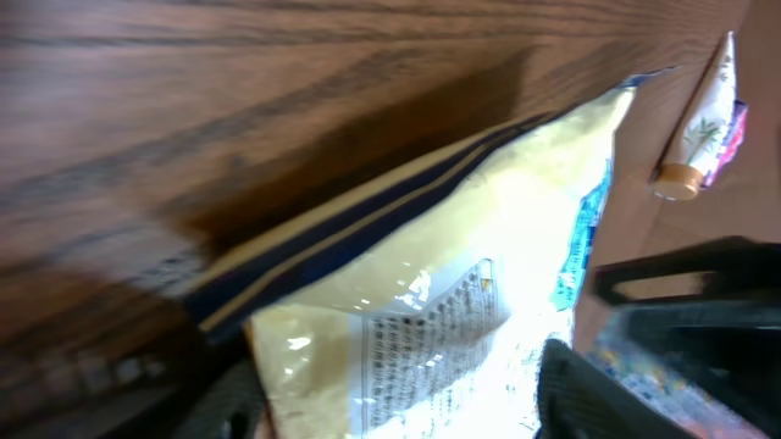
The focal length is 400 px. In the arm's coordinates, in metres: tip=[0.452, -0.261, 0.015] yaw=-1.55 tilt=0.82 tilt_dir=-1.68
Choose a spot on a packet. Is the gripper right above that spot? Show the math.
Packet: at (453, 318)
Going straight down, the gripper lands at: (387, 360)
Error right in the picture ≈ 0.018 m
Error up in the picture ≈ 0.005 m
Picture right, in the arm's axes = (cos(yaw), sin(yaw)) = (cos(-1.55), sin(-1.55)) = (0.021, -1.000)
Picture up, in the arm's axes = (-sin(yaw), cos(yaw)) = (1.000, 0.021)
Move = error right × picture right + error up × picture up = 0.018 × (0.021, -1.000) + 0.005 × (1.000, 0.021) = (0.005, -0.018) m
Goal = tip + move = (0.452, -0.261) + (0.005, -0.018) = (0.457, -0.279) m
Distance to move = √(0.005² + (-0.018)²) = 0.019 m
Lined up (within 0.02 m)? 0.019 < 0.02, so yes
